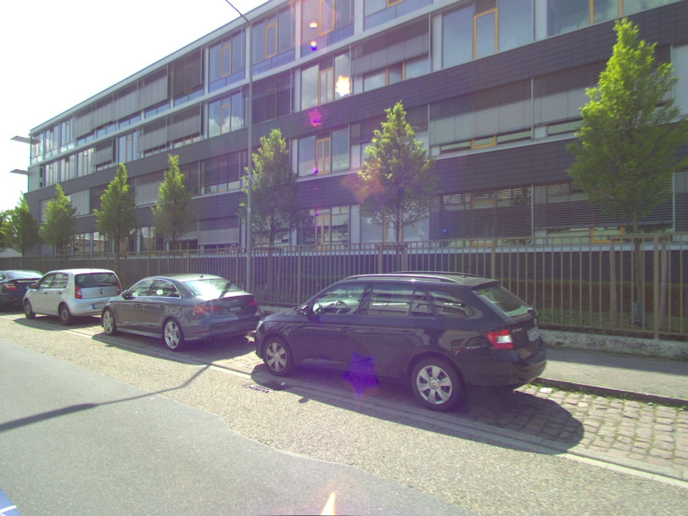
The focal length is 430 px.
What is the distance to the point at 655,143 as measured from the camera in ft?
27.4

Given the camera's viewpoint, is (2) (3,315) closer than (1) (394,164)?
No

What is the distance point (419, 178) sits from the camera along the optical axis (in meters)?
10.5

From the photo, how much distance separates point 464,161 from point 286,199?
25.4ft

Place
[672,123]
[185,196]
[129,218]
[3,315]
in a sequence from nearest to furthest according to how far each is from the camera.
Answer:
[672,123] < [3,315] < [185,196] < [129,218]

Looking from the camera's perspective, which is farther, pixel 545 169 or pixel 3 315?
pixel 545 169

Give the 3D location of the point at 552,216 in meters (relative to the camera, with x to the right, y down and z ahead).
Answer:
(7.38, -1.44, 15.81)

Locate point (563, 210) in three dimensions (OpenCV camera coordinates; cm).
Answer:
(764, -160, 1560)

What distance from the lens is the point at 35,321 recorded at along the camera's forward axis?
10931 mm

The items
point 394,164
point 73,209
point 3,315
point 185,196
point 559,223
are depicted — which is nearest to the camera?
point 394,164

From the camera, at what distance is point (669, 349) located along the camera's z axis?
7.00 m

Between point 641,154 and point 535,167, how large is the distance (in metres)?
7.83

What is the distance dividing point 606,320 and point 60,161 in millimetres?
48518

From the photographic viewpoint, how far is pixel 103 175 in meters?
34.9

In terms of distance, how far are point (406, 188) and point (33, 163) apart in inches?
1953

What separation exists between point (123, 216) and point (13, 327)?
10.6 metres

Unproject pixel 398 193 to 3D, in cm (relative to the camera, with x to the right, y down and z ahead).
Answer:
(135, -157, 1078)

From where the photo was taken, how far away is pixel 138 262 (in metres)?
16.1

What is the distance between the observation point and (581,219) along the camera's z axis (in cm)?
1522

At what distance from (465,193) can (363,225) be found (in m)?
4.96

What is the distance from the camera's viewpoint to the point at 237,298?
819 cm

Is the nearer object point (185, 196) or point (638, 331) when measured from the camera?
point (638, 331)

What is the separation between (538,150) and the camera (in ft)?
52.1
